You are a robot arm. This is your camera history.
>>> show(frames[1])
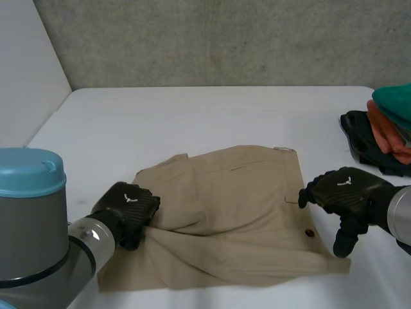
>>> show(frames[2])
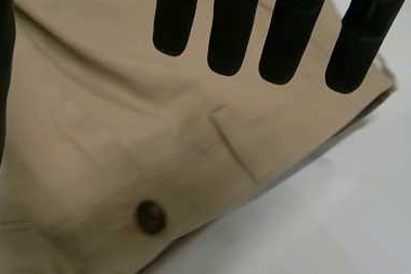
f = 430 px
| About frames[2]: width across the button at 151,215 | 1.8 cm. |
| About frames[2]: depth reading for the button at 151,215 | 25.3 cm. |
